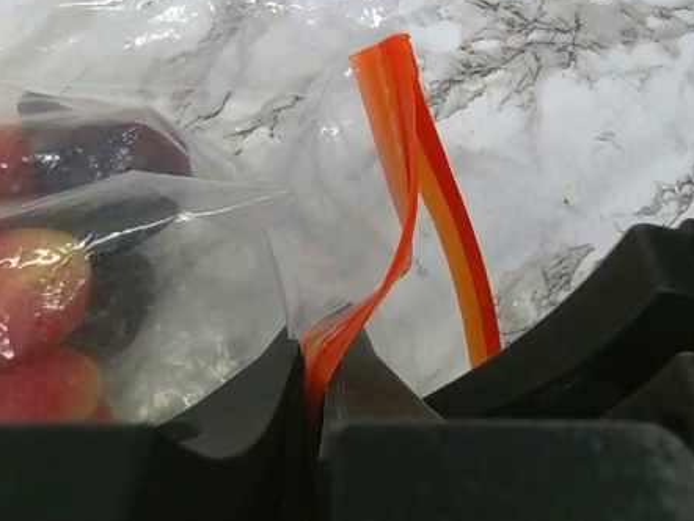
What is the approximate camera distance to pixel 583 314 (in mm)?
120

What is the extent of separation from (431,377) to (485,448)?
0.901ft

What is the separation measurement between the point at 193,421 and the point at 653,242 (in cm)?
8.6

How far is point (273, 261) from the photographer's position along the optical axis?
0.283 metres

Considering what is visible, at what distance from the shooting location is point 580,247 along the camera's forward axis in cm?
34.2

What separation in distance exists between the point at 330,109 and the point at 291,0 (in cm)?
5.6

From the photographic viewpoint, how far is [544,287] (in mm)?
330

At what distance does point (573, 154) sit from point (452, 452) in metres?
0.344

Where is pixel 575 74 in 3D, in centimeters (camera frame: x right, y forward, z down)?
(13.3, 35.3, -10.9)

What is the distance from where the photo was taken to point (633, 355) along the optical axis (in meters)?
0.111

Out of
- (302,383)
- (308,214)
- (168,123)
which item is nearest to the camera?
(302,383)

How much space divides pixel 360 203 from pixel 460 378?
0.165 m

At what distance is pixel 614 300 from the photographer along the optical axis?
11.3 centimetres

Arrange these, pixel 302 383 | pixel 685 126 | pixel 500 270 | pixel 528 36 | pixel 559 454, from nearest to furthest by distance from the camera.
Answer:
pixel 559 454
pixel 302 383
pixel 500 270
pixel 528 36
pixel 685 126

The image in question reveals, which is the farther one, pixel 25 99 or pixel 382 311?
pixel 382 311

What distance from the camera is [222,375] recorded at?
0.268 m

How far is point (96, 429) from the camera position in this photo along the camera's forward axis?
3.4 centimetres

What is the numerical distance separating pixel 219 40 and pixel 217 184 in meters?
0.067

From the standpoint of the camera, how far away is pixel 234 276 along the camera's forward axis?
0.275m

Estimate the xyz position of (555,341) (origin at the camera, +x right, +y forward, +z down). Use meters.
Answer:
(0.042, 0.124, 0.016)

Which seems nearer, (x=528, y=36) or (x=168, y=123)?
(x=168, y=123)

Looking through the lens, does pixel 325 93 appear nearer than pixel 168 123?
No

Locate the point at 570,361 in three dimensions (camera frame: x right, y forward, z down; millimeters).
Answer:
(42, 116, 19)
